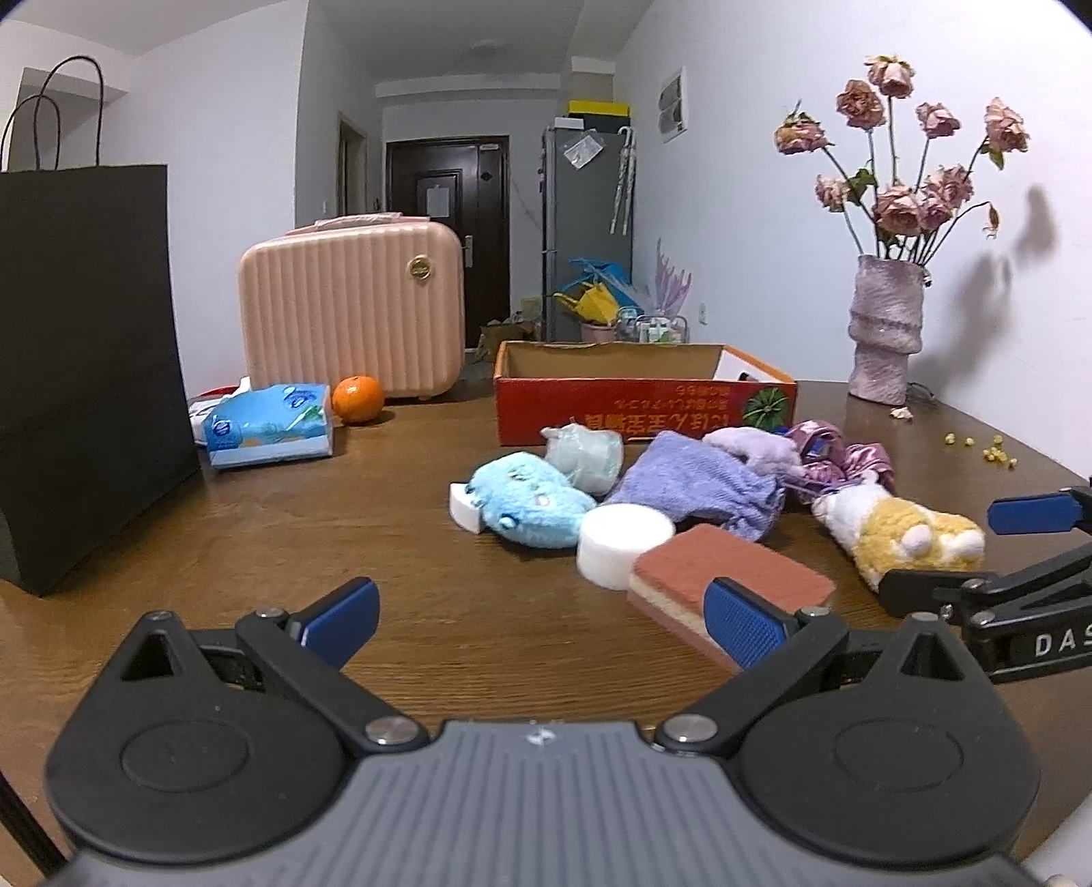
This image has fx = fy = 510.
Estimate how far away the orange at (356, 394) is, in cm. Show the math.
True size ≈ 5.9 cm
Edges: (353, 375), (363, 424)
Size in the image = √((363 - 353)² + (424 - 375)²) = 50 px
Distance = focal length × true size / size in the image = 510 × 5.9 / 50 = 60.2 cm
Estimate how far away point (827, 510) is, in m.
0.332
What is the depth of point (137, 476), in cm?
35.8
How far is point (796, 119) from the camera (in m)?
0.483
